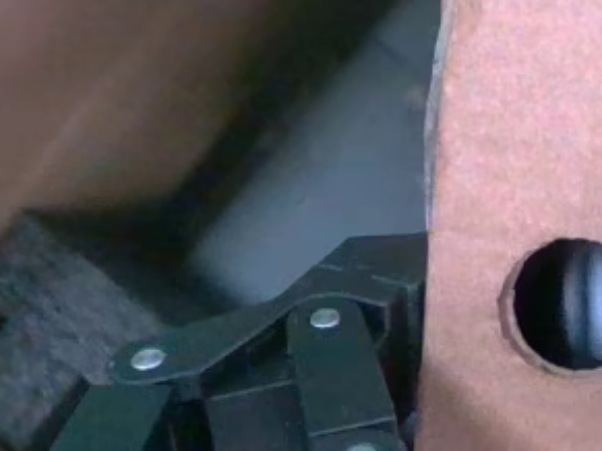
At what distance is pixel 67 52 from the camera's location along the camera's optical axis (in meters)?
0.38

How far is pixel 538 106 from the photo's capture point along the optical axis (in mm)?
116

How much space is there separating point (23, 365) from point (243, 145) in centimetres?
16.3

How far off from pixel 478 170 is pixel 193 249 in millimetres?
421

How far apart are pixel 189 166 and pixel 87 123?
0.371ft

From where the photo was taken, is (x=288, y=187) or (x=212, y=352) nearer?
(x=212, y=352)

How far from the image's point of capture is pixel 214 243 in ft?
1.74

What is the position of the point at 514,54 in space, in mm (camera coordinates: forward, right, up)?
(116, 28, 23)

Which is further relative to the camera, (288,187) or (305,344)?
(288,187)

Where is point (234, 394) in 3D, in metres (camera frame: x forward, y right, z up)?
(0.113, -0.007, -0.020)

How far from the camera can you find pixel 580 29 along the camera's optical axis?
0.11 metres

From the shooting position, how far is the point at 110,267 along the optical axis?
1.449 ft

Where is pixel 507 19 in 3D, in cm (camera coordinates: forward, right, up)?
(11.6, 2.7, 2.7)

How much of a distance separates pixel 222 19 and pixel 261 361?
0.37 metres

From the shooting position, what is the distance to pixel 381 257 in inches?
5.28

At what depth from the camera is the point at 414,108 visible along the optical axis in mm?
514

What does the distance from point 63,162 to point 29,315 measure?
0.07 meters

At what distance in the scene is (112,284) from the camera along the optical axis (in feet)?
1.41

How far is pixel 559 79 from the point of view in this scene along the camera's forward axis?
11.4 cm
